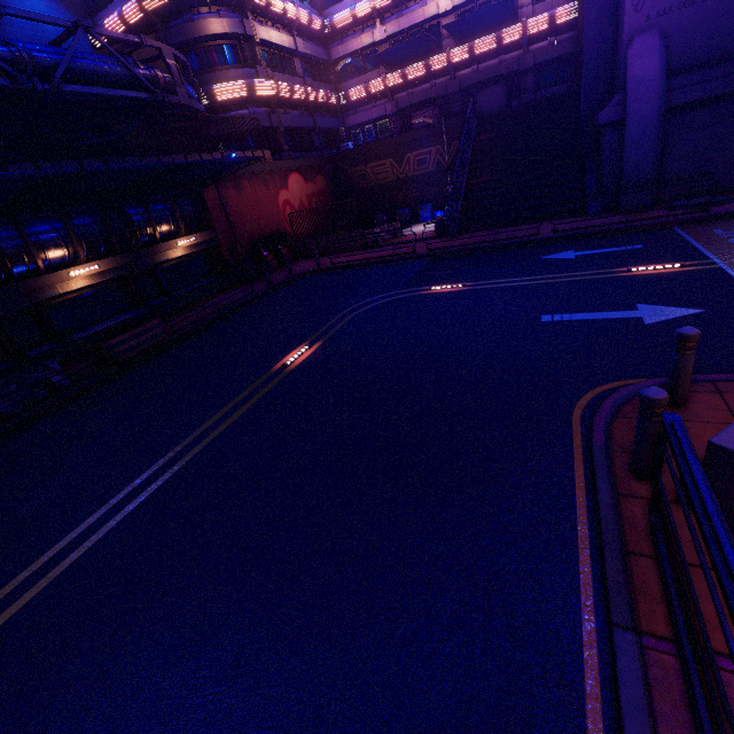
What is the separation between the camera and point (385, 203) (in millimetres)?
29234

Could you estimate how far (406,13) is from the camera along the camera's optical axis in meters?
26.6

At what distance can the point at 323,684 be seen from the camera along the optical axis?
3.14 meters

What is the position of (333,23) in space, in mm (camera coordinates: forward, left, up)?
(27953, 2577, 26162)

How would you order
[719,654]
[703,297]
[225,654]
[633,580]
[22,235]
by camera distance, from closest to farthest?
[719,654] < [633,580] < [225,654] < [703,297] < [22,235]

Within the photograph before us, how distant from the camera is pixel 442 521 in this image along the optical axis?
4316mm

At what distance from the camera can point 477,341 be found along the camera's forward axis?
27.2 feet

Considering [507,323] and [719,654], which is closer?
[719,654]

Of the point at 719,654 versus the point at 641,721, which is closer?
the point at 641,721

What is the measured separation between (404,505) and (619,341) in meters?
5.39

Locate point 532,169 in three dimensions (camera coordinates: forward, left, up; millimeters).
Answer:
(19781, -8932, 10663)

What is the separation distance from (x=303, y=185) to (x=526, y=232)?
17.0 meters

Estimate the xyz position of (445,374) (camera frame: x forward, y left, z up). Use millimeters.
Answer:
(7297, -1562, -148)

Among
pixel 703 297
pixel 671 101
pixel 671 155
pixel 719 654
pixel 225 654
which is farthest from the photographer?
pixel 671 155

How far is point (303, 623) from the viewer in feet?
11.9

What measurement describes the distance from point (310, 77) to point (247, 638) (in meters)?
35.5

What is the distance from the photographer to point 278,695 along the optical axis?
10.3ft

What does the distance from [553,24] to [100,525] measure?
3406 cm

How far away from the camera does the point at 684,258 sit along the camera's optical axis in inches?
392

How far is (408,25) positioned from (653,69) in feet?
67.5

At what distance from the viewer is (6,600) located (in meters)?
4.71

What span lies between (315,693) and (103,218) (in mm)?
18130
